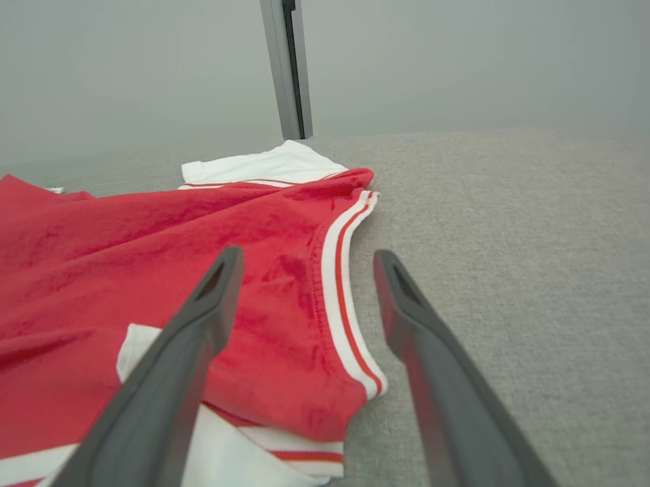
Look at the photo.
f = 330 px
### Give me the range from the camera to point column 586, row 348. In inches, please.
6.2 in

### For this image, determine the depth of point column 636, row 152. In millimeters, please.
307 mm

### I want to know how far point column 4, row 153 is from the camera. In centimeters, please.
75.6 cm

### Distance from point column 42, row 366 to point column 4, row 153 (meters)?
0.933 m

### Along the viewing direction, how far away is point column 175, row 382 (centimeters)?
6.3 cm

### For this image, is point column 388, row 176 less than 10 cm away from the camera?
No

